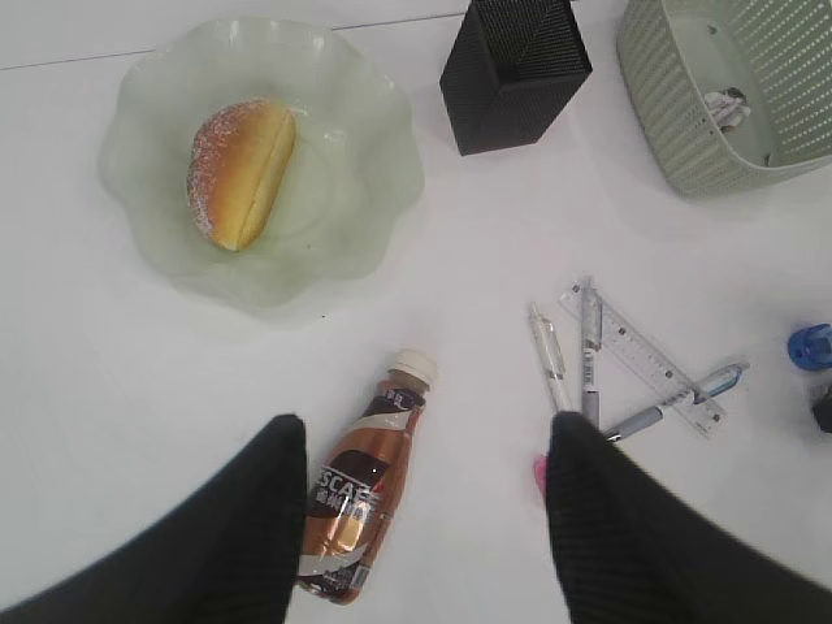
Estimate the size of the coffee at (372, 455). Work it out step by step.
Actual span ≈ 16.3 cm
Edges: (313, 594), (416, 354)
Span in the image = √((416 − 313)² + (594 − 354)²) = 261 px
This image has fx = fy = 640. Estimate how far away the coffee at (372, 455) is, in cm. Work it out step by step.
Depth = focal length × actual span / span in the image = 640 × 16.3 / 261 = 40.0 cm
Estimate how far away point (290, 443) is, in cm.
10.4
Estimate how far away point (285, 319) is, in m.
0.474
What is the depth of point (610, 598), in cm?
8.8
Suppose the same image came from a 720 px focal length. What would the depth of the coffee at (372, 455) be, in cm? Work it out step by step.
Depth = focal length × actual span / span in the image = 720 × 16.3 / 261 = 45.0 cm
